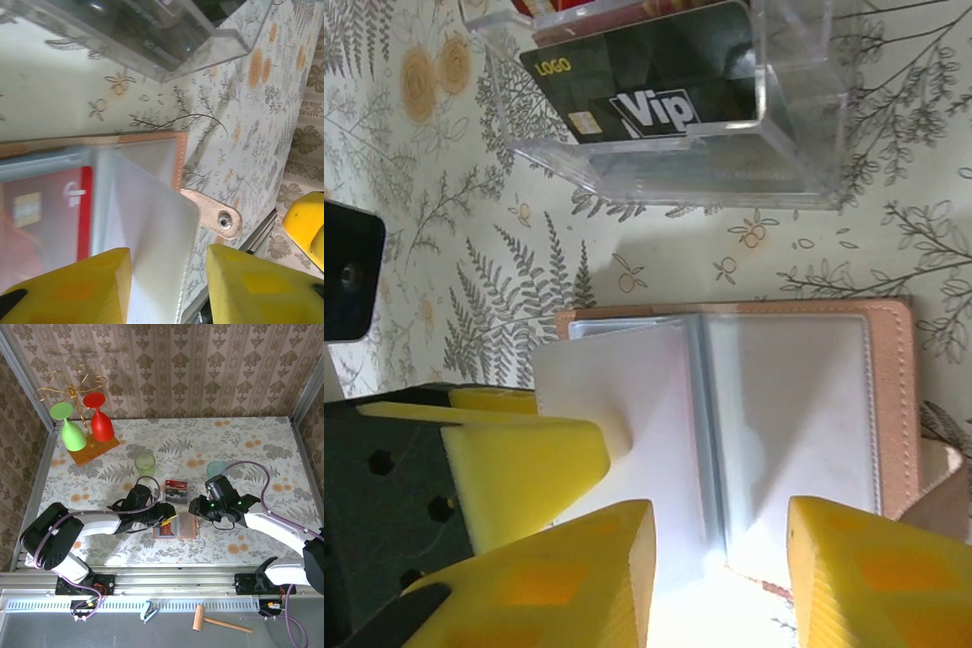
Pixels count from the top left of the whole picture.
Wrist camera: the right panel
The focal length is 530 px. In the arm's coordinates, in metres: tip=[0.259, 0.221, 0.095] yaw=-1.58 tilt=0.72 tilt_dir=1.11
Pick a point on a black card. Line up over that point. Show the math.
Black card: pixel (658, 75)
Going straight down, the gripper lands at: (875, 417)
Gap right in the image ≈ -0.053 m
Gap up in the image ≈ 0.096 m
Image right, in the arm's axes = (cos(yaw), sin(yaw)) = (cos(-1.58), sin(-1.58)) = (-0.009, -1.000)
Image up, in the arm's axes = (-sin(yaw), cos(yaw)) = (1.000, -0.009)
Move = gap right × image right + gap up × image up = -0.053 × (-0.009, -1.000) + 0.096 × (1.000, -0.009) = (0.096, 0.052) m
Goal = tip + move = (0.259, 0.221) + (0.096, 0.052) = (0.355, 0.273) m
Distance to move = √(0.096² + 0.052²) = 0.109 m
Lined up already (within 0.02 m)? 0.109 ≥ 0.02, so no
